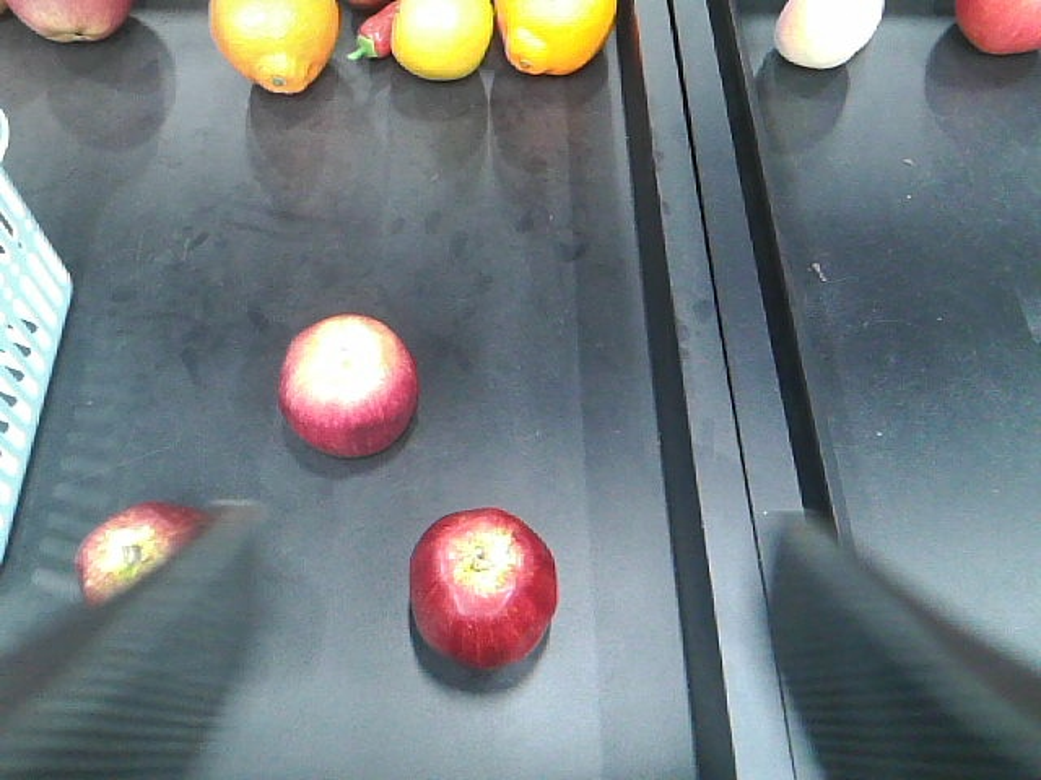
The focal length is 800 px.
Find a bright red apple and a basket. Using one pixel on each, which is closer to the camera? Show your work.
Bright red apple: pixel (482, 569), depth ≈ 37.5 cm
Basket: pixel (34, 277), depth ≈ 48.1 cm
Compare the depths: 37.5 < 48.1
Closer to the camera: bright red apple
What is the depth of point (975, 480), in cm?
48.0
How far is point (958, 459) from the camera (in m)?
0.487
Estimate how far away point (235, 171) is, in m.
0.601
